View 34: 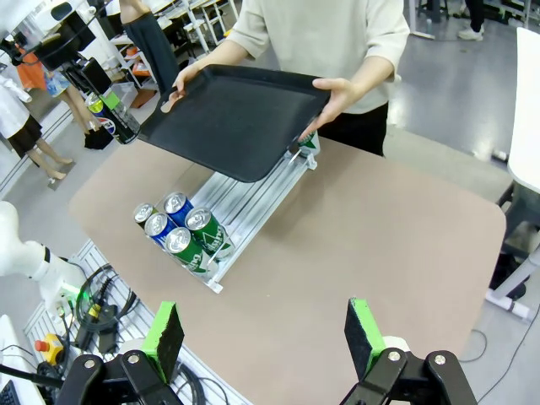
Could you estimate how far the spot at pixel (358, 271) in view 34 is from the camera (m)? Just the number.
0.560
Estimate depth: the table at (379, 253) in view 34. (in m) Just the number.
0.568
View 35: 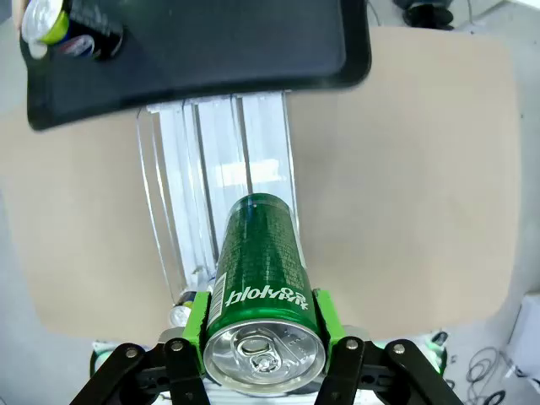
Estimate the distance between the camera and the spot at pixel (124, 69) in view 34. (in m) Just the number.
3.032
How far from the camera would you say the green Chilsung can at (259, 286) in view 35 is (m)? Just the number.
0.118
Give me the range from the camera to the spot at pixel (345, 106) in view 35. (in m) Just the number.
0.479
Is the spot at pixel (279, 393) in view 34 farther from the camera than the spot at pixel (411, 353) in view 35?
yes
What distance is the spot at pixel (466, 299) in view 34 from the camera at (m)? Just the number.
0.467
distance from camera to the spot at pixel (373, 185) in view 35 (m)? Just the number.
0.505
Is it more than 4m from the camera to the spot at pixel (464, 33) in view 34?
no
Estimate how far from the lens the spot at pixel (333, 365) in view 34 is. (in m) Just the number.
0.474
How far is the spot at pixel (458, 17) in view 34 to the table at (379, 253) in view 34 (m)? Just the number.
3.913
